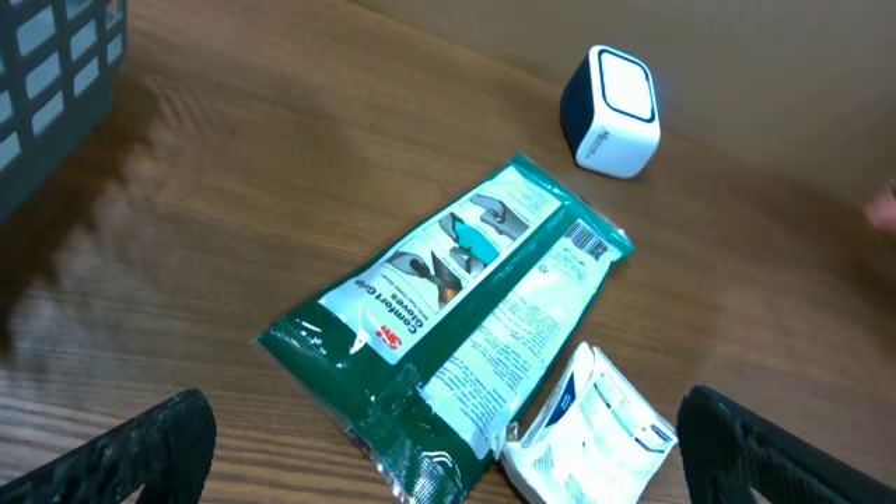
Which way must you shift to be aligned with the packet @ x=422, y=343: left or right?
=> left
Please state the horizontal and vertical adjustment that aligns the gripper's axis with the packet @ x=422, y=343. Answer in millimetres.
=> left by 15; down by 94
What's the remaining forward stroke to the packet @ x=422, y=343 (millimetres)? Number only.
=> 147
